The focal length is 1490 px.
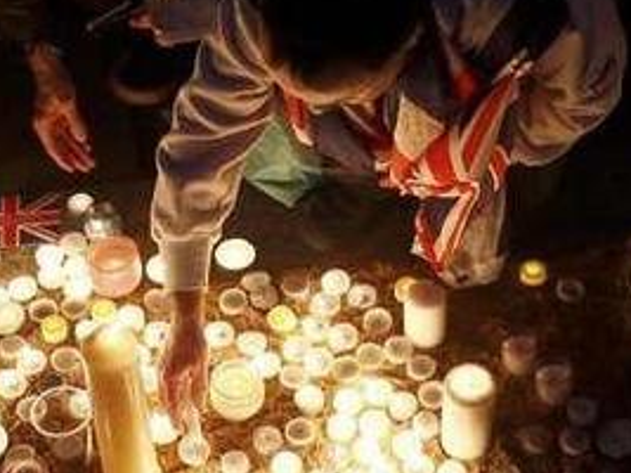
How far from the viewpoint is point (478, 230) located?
3708 millimetres

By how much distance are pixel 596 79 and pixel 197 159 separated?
34.1 inches

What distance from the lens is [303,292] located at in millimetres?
3885

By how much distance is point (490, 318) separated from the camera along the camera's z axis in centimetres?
390

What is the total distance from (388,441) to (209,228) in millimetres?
736

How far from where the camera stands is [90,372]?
3.10 metres

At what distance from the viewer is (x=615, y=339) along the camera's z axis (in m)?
3.87

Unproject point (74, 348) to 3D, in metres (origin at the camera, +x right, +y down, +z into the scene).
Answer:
(-0.61, 0.28, 3.76)

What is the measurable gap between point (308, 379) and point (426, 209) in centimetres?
51

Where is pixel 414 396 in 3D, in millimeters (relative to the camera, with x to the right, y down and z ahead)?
(241, 387, 3684)

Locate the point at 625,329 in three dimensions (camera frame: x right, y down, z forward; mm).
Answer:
(793, 237, 3883)

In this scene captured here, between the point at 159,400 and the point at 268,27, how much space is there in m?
1.16

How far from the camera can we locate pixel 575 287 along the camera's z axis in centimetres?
393

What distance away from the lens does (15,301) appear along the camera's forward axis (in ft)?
12.6

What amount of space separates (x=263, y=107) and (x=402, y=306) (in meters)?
0.90

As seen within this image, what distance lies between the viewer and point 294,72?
273 centimetres

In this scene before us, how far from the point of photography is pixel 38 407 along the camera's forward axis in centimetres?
360
